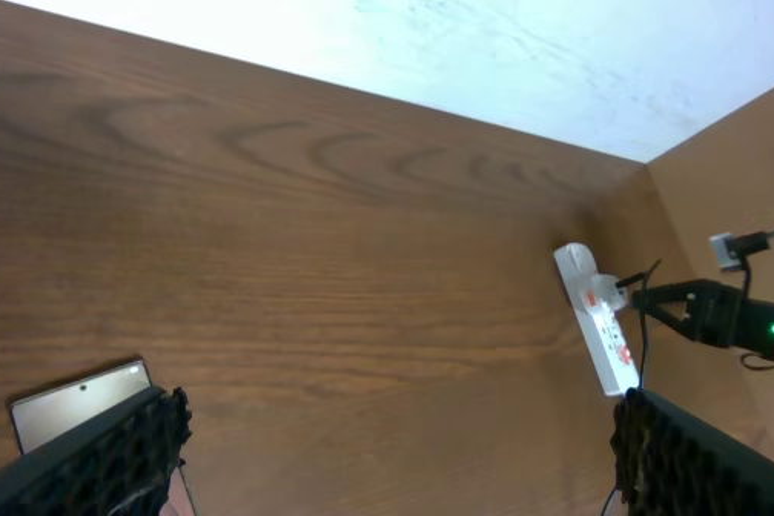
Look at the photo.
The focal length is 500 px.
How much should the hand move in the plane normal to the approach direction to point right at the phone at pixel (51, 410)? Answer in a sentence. The in-plane displacement from the gripper axis to the phone at pixel (51, 410) amounts to 8.5 inches to the left and 6.1 inches down.
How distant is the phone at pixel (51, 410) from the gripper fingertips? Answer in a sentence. The distance separating the phone at pixel (51, 410) from the fingertips is 12.1 inches.
